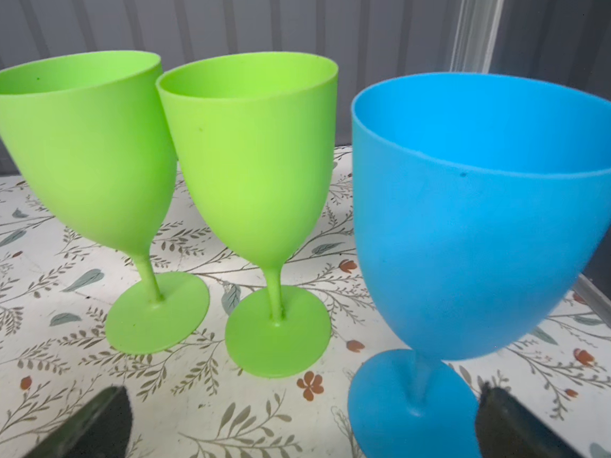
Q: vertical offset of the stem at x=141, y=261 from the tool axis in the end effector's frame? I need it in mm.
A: 50 down
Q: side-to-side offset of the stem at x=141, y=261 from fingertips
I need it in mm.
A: 113 left
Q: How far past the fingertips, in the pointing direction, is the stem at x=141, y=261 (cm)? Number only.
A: 13.5
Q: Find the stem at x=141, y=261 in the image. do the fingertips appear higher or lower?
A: lower
